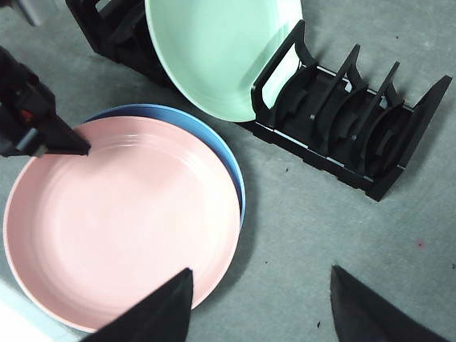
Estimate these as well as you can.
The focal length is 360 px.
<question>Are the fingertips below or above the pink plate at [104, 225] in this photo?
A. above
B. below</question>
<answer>B.</answer>
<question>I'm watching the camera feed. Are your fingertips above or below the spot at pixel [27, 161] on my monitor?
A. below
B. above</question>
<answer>A.</answer>
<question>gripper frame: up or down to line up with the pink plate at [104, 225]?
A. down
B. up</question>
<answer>A.</answer>
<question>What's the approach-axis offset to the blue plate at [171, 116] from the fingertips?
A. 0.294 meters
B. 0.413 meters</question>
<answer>A.</answer>
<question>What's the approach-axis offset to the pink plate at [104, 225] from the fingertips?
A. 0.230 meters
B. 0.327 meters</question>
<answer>A.</answer>
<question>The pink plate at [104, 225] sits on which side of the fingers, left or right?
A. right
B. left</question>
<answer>B.</answer>
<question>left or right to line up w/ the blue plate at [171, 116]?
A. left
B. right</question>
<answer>A.</answer>
